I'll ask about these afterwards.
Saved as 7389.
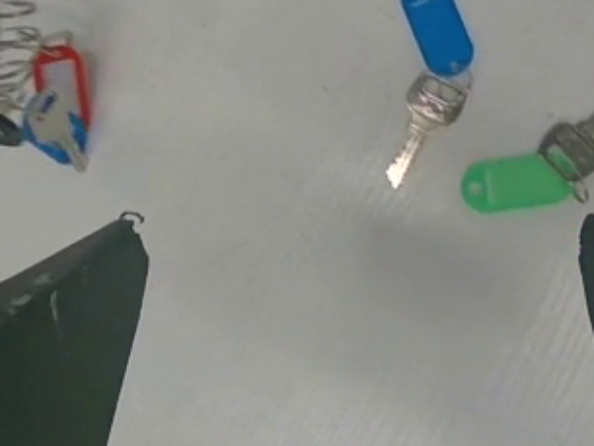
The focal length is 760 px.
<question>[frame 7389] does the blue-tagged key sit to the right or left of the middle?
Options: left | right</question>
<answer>right</answer>
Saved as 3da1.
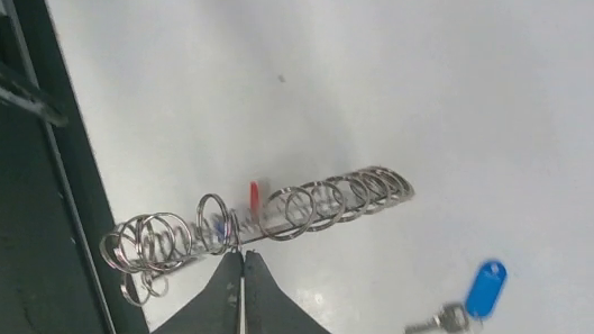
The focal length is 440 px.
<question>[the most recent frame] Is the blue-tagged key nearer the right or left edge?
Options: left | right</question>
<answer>right</answer>
